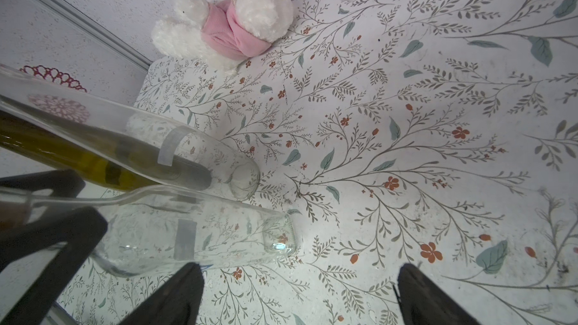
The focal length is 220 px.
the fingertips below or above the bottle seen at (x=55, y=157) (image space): Below
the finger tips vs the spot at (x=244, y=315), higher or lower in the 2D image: Higher
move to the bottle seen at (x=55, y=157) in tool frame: Left: 296 mm; down: 31 mm; forward: 164 mm
